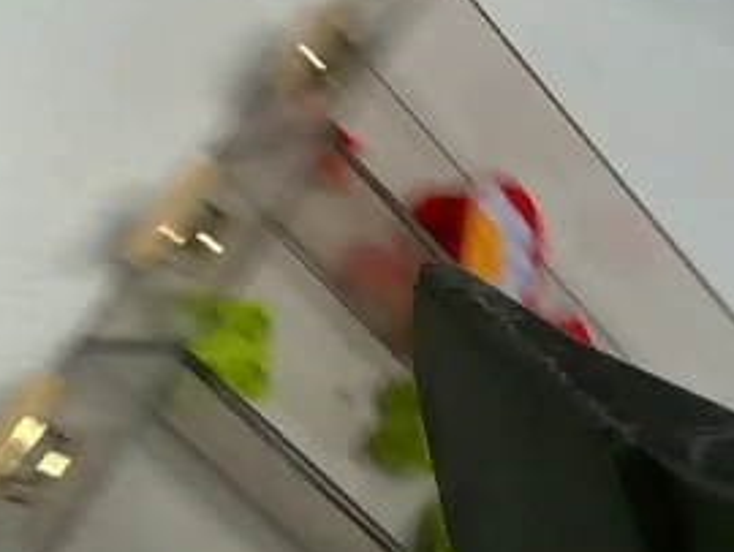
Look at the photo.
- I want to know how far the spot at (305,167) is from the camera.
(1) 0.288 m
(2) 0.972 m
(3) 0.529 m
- 1
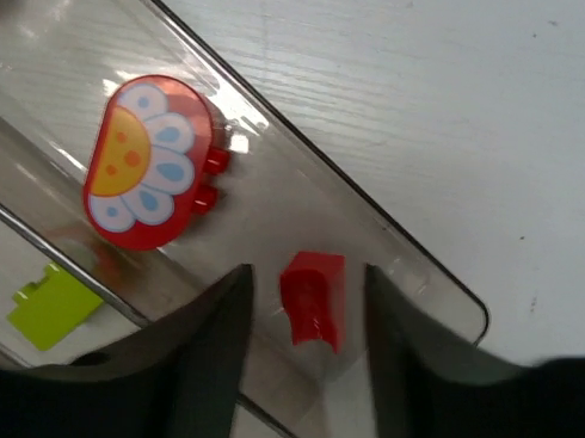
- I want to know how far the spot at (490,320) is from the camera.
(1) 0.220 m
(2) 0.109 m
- 1
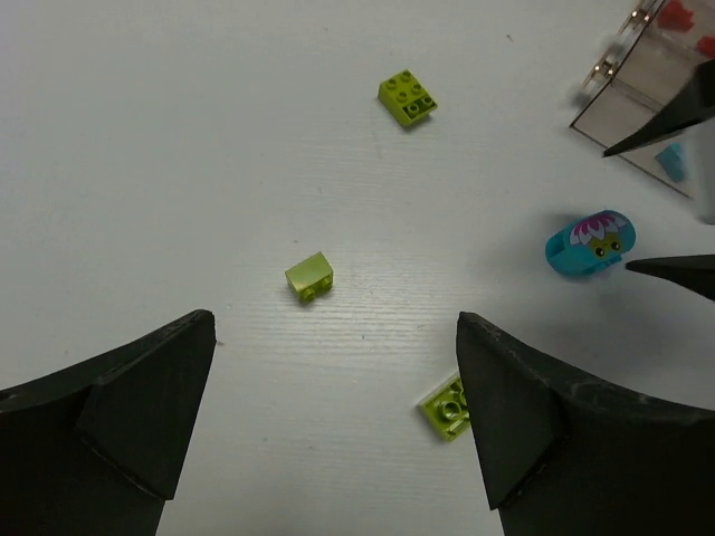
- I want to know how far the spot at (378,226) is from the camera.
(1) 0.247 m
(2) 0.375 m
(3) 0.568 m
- 2
